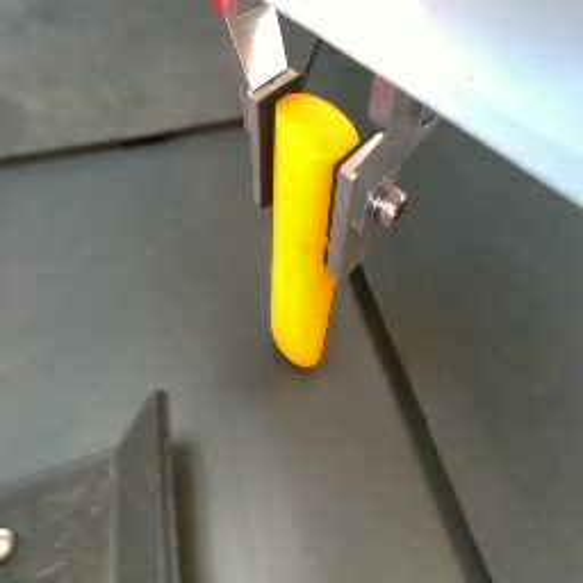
Q1. In this image, is the surface at column 187, row 48 over 44 cm away from the camera?
A1. no

Q2. What is the depth value of the surface at column 101, row 372? [cm] Round it.
A2. 20 cm

Q3. How far is it from the surface at column 401, row 515 over to the surface at column 436, row 242? [cm] Round it.
A3. 11 cm

Q4. I'd like the distance from the camera to the surface at column 376, row 445. [cm] Round it.
A4. 18 cm

